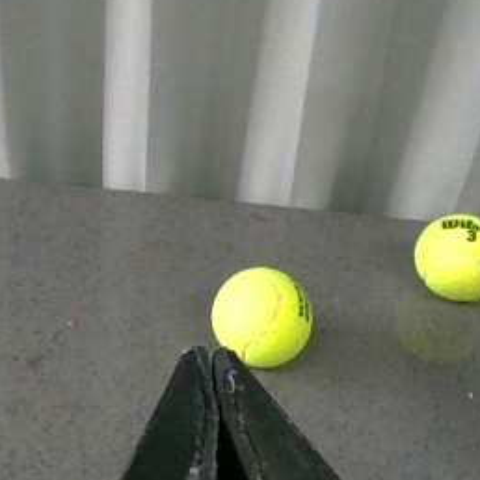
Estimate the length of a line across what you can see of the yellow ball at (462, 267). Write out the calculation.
Actual size ≈ 6.6 cm
Edge pixels: (462, 214), (462, 300)
Size in pixels = 300 - 214 = 86 px
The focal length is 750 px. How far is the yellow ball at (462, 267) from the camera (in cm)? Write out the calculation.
Distance from the camera = focal length * actual size / size in pixels = 750 * 6.6 / 86 = 57.6 cm
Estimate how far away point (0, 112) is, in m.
0.695
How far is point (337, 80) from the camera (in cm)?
63.5
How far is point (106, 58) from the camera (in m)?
0.652
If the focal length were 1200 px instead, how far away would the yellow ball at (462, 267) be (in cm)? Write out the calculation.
Distance from the camera = focal length * actual size / size in pixels = 1200 * 6.6 / 86 = 92.1 cm
